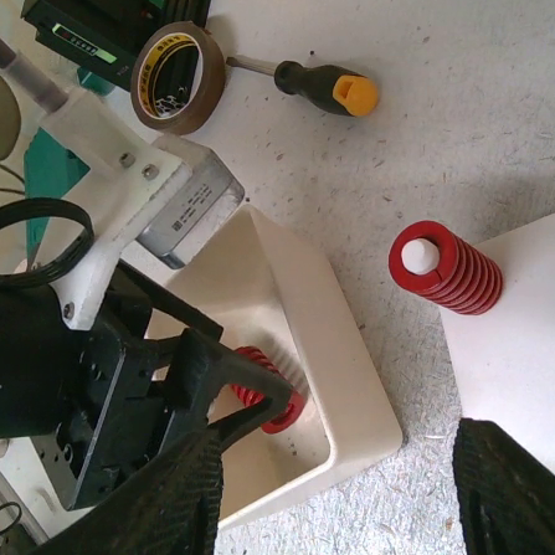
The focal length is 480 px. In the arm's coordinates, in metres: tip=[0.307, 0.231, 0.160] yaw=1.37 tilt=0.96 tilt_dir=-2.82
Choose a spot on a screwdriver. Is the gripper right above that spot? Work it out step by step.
Screwdriver: pixel (337, 91)
Spot straight below the gripper: (537, 444)
Error right in the image ≈ -0.083 m
Error up in the image ≈ 0.210 m
Image right, in the arm's axes = (cos(yaw), sin(yaw)) = (cos(1.37), sin(1.37)) = (0.199, 0.980)
Image up, in the arm's axes = (-sin(yaw), cos(yaw)) = (-0.980, 0.199)
Move = error right × image right + error up × image up = -0.083 × (0.199, 0.980) + 0.210 × (-0.980, 0.199) = (-0.222, -0.040) m
Goal = tip + move = (0.307, 0.231) + (-0.222, -0.040) = (0.085, 0.191) m
Distance to move = √((-0.222)² + (-0.040)²) = 0.226 m
Lined up (within 0.02 m)? 0.226 ≥ 0.02, so no
